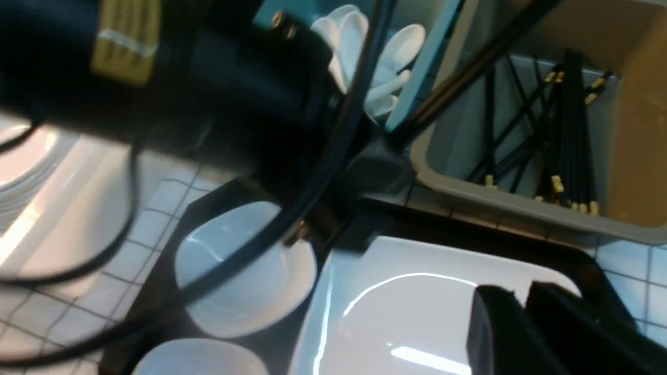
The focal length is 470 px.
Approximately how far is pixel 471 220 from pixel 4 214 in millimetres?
444

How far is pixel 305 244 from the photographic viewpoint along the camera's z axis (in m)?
0.457

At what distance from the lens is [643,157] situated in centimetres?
45.4

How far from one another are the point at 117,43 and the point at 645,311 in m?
0.475

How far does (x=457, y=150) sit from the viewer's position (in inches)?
20.93

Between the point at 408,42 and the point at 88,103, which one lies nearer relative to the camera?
the point at 88,103

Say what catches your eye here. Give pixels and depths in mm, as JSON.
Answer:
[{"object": "plate", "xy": [406, 312], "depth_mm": 437}]

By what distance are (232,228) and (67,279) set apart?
161 mm

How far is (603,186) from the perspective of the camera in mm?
496

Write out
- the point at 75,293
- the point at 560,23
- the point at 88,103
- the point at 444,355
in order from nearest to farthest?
the point at 88,103 → the point at 444,355 → the point at 75,293 → the point at 560,23

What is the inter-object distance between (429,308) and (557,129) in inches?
10.07

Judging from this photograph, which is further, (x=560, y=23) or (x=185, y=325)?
(x=560, y=23)

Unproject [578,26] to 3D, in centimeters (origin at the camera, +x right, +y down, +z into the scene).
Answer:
(28.0, -18.4, 54.2)

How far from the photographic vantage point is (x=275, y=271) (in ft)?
1.541

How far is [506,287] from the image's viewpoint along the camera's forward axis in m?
0.435

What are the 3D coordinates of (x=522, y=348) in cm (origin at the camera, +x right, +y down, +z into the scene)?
(3.4, 2.9, 8.4)

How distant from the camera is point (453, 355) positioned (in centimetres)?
41.4

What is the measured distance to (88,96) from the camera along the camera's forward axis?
147mm
